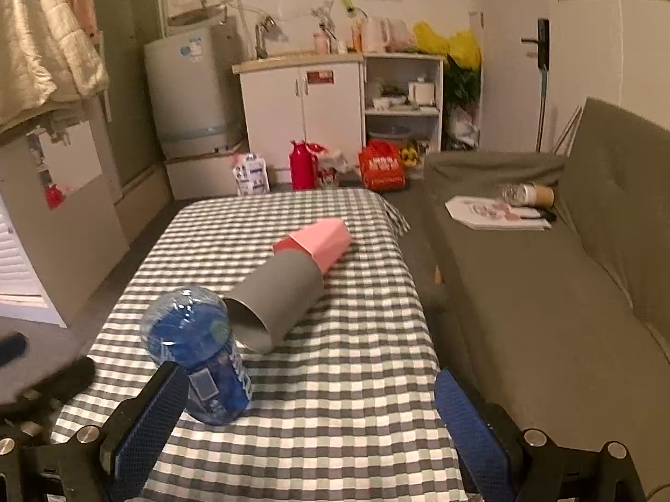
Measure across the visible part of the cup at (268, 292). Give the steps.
Actual span ≈ 6.7 cm
Endpoints: (251, 273), (297, 323)
Span in pixels = sqrt((297 - 251)^2 + (323 - 273)^2) = 68 px
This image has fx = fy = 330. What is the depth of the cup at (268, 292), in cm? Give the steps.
Distance from the camera = focal length * actual span / span in pixels = 330 * 6.7 / 68 = 32.5 cm
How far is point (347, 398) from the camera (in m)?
0.281
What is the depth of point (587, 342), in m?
0.510
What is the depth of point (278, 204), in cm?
61.2
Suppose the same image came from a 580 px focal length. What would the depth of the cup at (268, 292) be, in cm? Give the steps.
Distance from the camera = focal length * actual span / span in pixels = 580 * 6.7 / 68 = 57.1 cm
